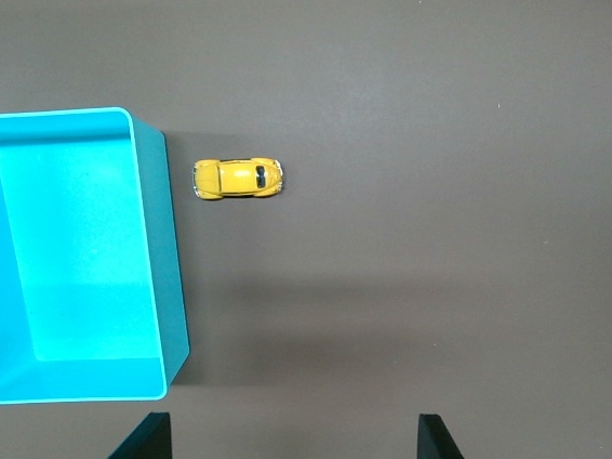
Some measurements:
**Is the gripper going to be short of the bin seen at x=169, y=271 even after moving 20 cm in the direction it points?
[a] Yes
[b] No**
[a] Yes

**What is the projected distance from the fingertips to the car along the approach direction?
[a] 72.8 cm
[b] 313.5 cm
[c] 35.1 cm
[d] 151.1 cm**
[c] 35.1 cm

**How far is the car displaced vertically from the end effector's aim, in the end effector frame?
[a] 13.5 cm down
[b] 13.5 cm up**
[b] 13.5 cm up

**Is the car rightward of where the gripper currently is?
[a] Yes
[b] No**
[b] No

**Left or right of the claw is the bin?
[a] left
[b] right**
[a] left

